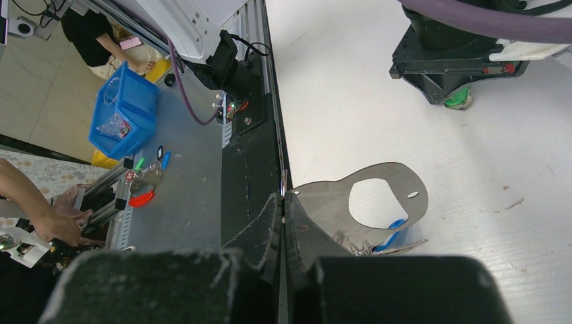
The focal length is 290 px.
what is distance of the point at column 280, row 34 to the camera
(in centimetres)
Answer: 60 centimetres
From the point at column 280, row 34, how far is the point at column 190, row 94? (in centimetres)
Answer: 29 centimetres
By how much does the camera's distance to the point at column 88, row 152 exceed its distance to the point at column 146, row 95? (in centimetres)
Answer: 158 centimetres
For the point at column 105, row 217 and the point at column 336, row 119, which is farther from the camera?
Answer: The point at column 105, row 217
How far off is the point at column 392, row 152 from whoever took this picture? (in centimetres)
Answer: 35 centimetres
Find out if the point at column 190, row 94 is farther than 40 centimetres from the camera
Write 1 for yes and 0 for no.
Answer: 1
